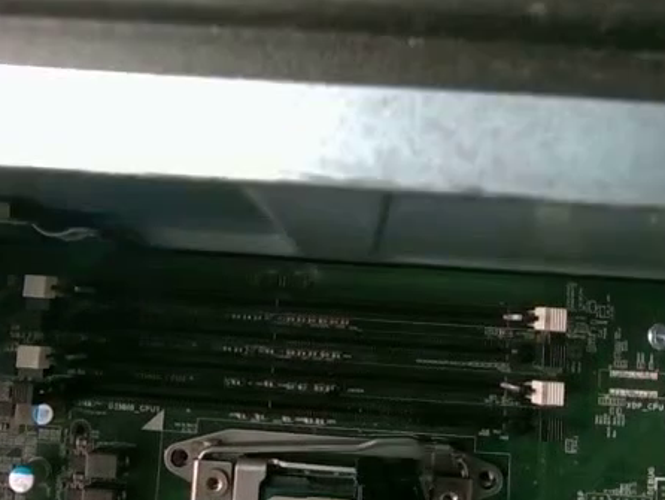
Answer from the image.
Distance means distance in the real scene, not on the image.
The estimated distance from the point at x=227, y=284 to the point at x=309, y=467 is 61 mm.
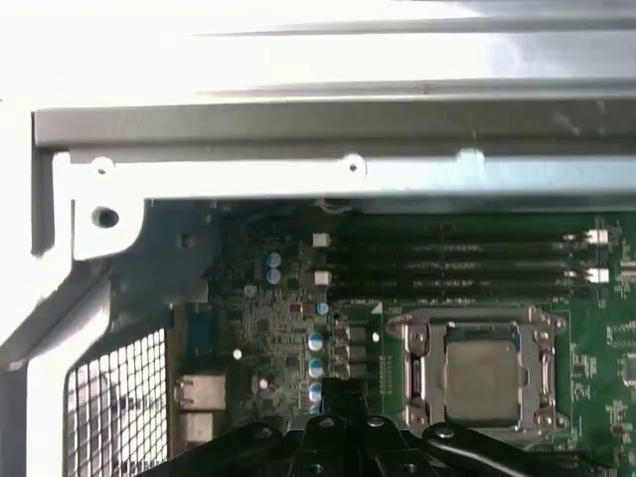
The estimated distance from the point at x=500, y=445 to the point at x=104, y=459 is 129 mm.
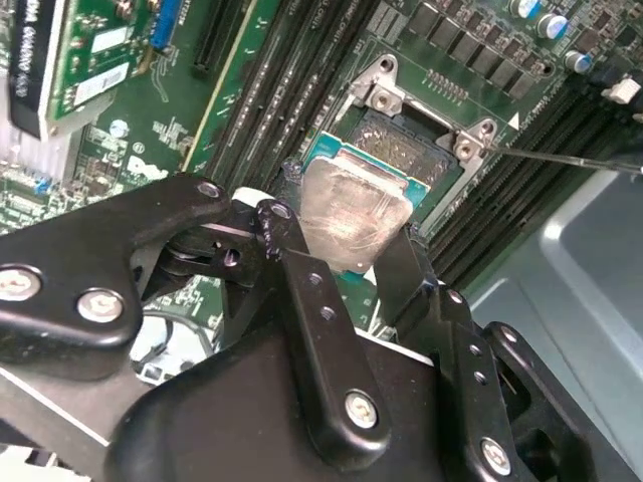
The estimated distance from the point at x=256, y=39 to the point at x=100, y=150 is 96 mm.
